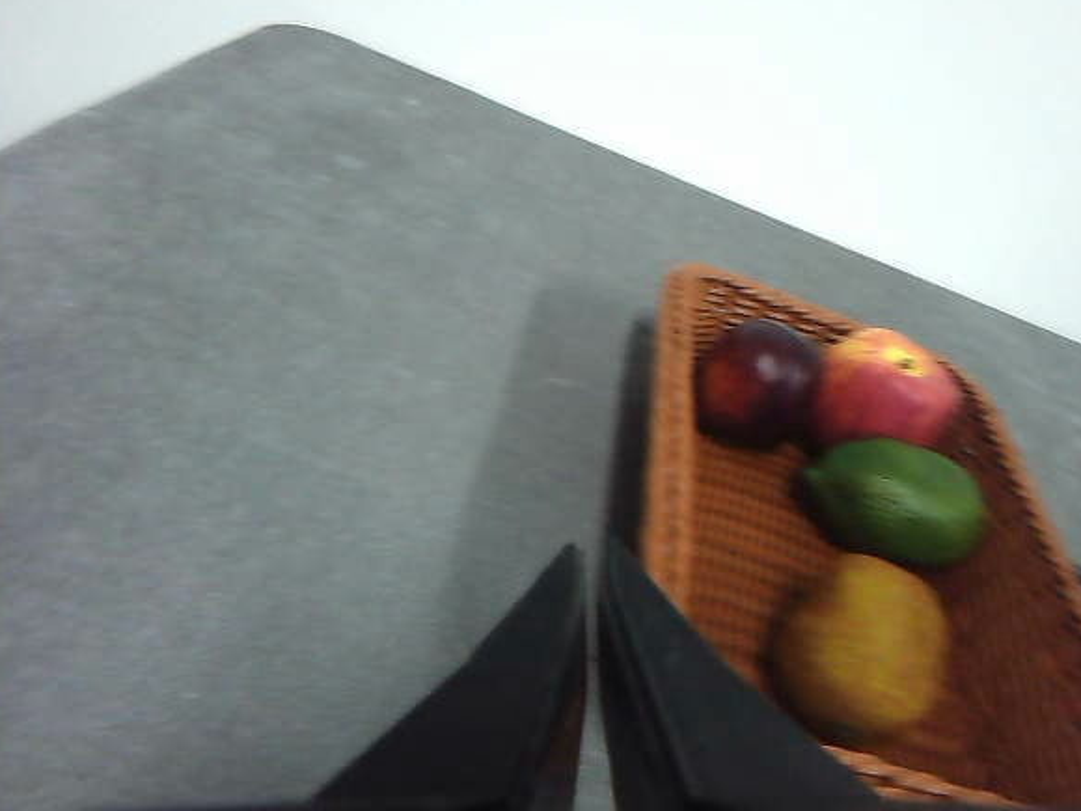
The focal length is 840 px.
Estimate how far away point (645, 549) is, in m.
0.29
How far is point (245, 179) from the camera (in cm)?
47.3
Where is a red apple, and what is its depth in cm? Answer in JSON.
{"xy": [886, 390], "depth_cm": 40.9}
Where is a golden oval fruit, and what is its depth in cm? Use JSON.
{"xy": [863, 644], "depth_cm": 29.4}
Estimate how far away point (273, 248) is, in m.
0.43
